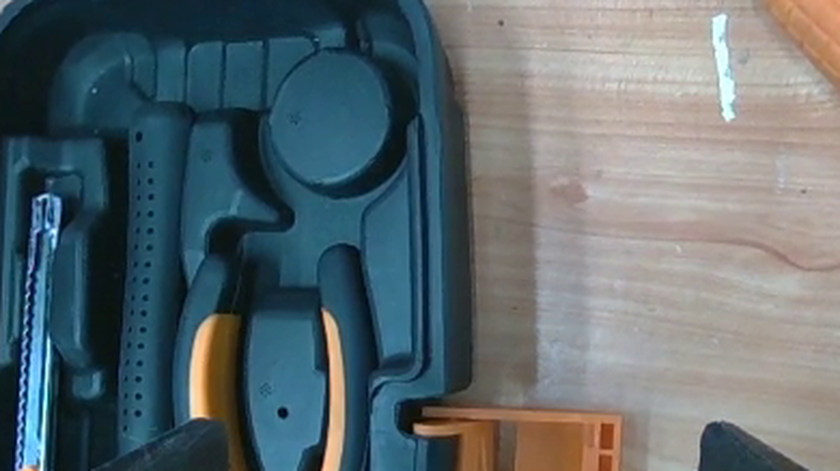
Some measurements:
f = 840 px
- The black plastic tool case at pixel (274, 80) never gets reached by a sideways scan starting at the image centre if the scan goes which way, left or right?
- Right
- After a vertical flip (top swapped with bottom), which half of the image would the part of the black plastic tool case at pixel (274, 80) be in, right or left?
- Left
